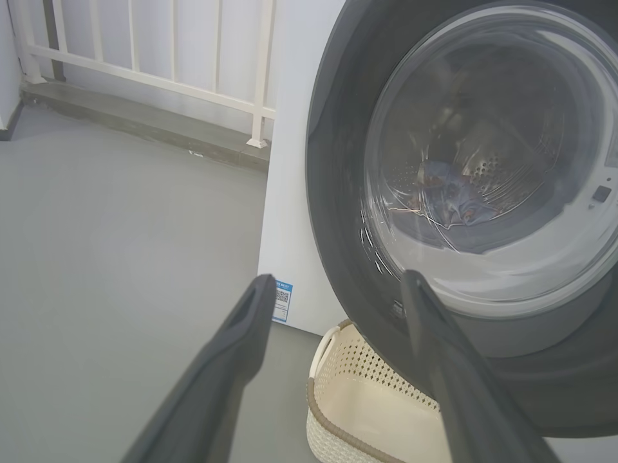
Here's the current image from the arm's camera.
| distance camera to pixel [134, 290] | 28.7in. |
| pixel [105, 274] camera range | 29.7in. |
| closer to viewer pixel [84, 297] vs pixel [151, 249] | Pixel [84, 297]. |
